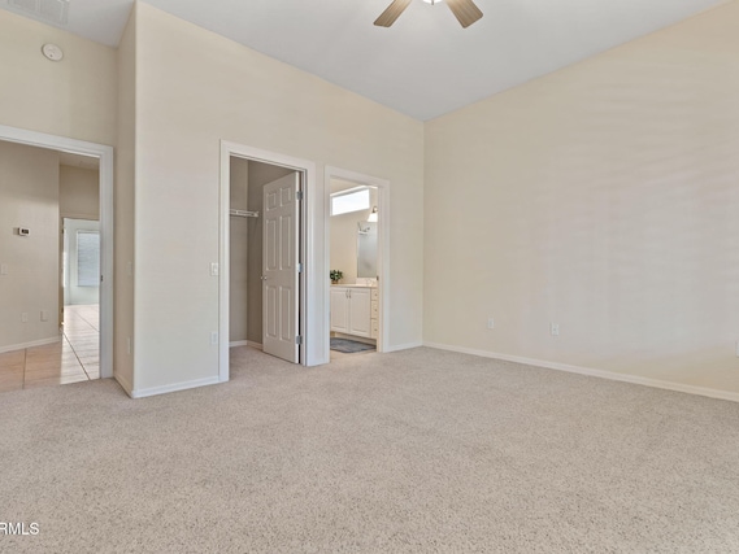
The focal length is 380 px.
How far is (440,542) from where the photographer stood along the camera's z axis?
52.5 inches

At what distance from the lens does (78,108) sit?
3.32 meters

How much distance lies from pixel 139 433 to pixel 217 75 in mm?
2919

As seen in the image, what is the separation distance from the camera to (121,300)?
3.26m

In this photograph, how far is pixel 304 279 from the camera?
3.99 m

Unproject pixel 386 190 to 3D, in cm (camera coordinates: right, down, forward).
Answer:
(21, -108, 477)

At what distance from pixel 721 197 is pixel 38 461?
15.7 feet

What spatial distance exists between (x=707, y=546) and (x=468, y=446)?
3.22ft

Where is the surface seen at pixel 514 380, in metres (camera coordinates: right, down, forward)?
(1.32, 0.94, 3.51)

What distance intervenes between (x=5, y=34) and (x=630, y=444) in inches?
207

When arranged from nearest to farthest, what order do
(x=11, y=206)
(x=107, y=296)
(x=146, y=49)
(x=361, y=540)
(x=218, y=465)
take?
1. (x=361, y=540)
2. (x=218, y=465)
3. (x=146, y=49)
4. (x=107, y=296)
5. (x=11, y=206)

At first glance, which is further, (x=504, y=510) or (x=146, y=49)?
(x=146, y=49)

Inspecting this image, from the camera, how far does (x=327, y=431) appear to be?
7.52 ft

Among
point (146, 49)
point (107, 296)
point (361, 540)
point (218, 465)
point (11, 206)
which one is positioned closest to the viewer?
point (361, 540)

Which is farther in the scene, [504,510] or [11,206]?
[11,206]

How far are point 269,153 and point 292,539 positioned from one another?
3223 mm

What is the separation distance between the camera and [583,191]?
12.5ft

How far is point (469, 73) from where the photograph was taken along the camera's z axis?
13.1 feet

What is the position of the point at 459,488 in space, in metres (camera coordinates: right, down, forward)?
(0.39, 0.93, 1.69)

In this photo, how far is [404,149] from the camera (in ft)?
16.5

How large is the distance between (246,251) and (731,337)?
515 cm

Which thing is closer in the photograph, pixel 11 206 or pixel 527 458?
pixel 527 458

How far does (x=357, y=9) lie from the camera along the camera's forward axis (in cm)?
299
